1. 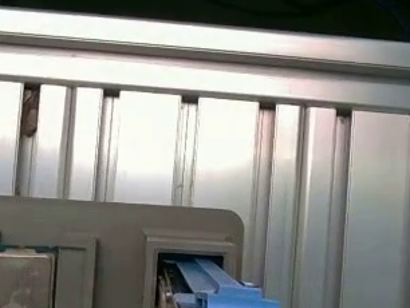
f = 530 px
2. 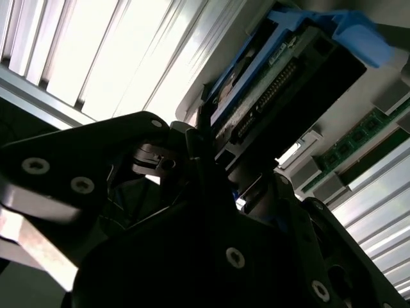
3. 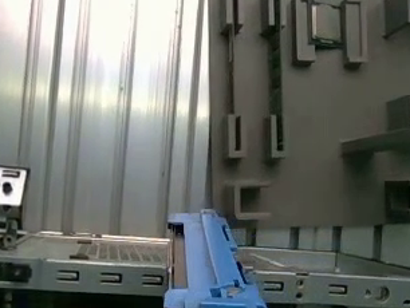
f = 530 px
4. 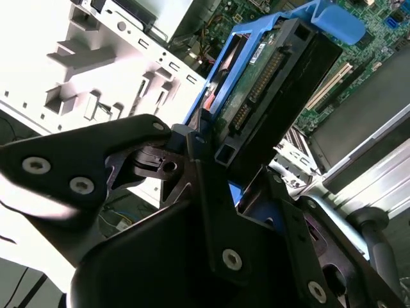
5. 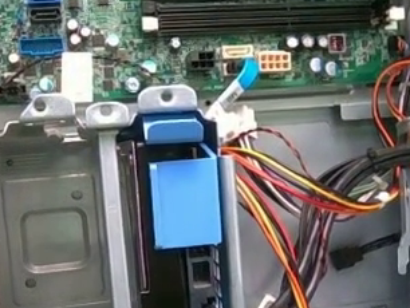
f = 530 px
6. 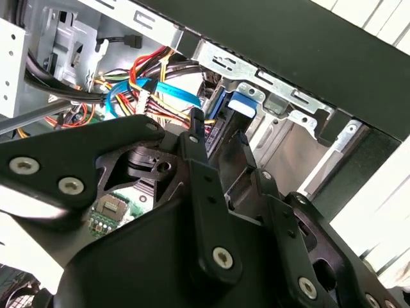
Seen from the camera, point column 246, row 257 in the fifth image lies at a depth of 32.4 cm.
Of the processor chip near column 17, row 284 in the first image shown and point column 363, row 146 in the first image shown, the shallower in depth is the processor chip near column 17, row 284 in the first image shown.
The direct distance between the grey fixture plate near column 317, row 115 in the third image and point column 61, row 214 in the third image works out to 23.9 cm.
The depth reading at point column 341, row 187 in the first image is 27.7 cm.
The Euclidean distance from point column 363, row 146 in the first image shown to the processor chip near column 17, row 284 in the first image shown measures 18.6 cm.
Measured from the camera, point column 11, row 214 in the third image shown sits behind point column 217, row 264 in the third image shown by 14.1 cm.
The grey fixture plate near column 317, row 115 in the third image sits 47.6 cm from the camera.
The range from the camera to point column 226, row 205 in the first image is 26.9 cm.
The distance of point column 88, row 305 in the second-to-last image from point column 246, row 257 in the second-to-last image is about 9.9 cm.
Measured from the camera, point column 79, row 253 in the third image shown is 29.8 cm away.
